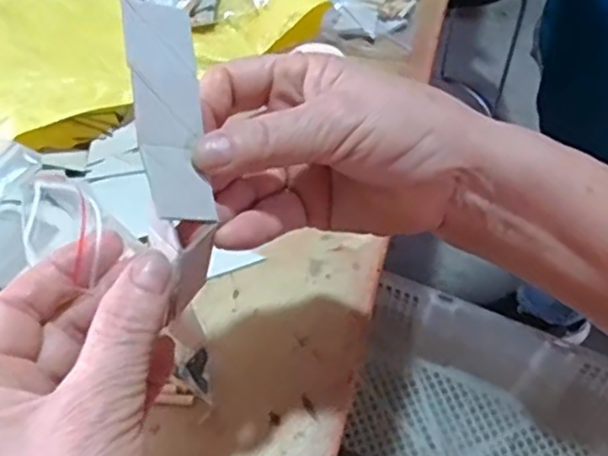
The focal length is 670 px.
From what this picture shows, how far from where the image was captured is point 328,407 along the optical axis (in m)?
0.367

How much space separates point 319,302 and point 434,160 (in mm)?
167

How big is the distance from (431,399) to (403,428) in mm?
65

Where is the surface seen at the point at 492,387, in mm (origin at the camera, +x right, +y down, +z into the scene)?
(295, 249, 1081)

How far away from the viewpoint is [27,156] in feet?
1.238

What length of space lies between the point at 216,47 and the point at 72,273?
12.56 inches

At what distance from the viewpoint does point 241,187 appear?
0.916 feet

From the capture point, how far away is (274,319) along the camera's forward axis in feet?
1.309

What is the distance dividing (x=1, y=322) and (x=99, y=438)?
0.065 metres

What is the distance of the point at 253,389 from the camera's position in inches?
14.64

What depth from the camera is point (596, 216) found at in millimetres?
287

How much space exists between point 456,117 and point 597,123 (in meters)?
0.494

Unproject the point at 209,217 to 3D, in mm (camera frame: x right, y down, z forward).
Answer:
(-36, -4, 257)

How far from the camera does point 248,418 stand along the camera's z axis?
36.3 cm

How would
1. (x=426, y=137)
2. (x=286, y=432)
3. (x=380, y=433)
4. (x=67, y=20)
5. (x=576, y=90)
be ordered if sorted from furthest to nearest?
1. (x=380, y=433)
2. (x=576, y=90)
3. (x=67, y=20)
4. (x=286, y=432)
5. (x=426, y=137)

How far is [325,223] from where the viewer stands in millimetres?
299

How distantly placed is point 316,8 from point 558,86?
374mm

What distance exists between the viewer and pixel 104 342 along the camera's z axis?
8.37 inches

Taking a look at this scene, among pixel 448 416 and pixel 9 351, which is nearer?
pixel 9 351

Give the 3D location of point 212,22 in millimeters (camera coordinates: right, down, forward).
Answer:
(-75, -168, 539)

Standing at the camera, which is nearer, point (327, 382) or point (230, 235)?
point (230, 235)

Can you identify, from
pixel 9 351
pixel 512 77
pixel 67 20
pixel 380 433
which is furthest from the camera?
pixel 512 77

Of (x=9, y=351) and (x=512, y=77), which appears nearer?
(x=9, y=351)
